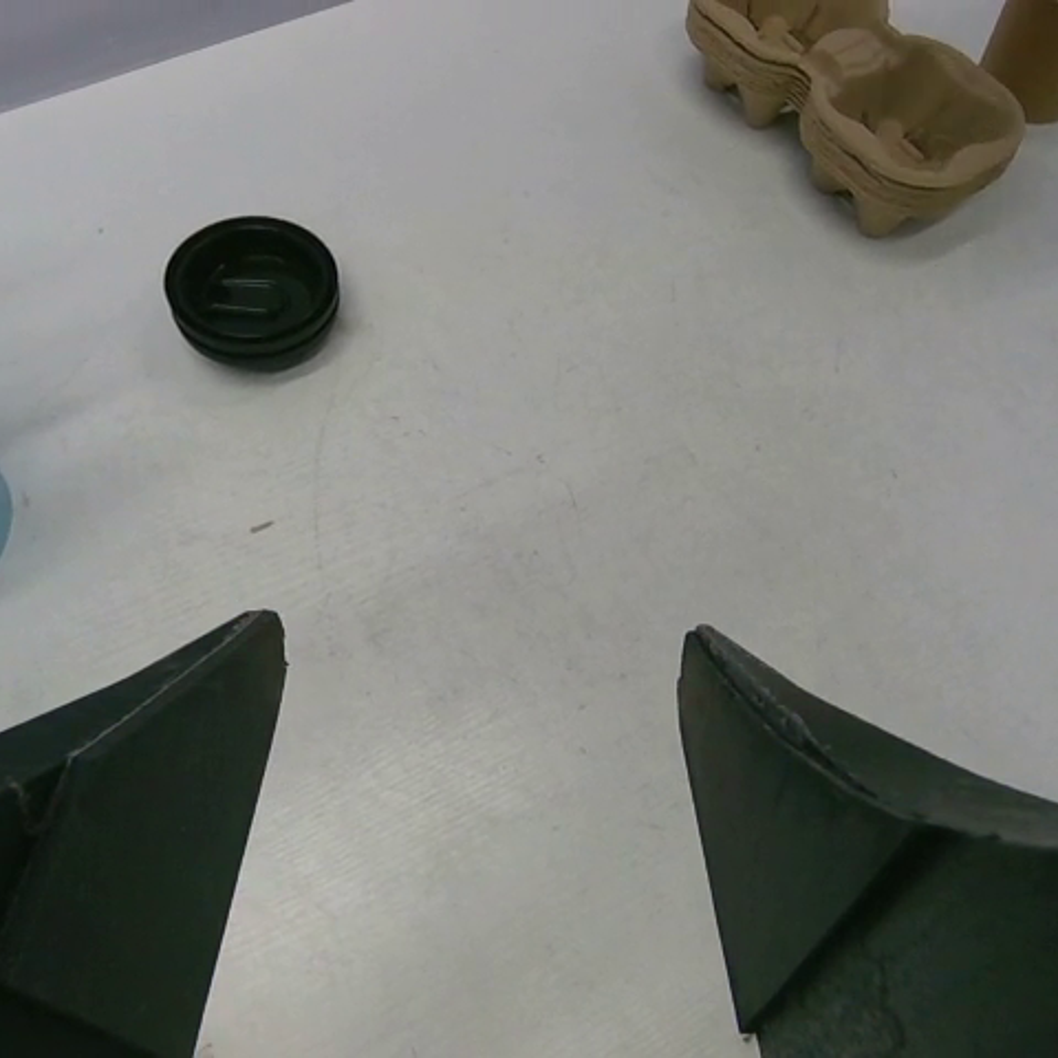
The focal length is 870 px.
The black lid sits 48 centimetres from the camera.
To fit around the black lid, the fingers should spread 9 centimetres.
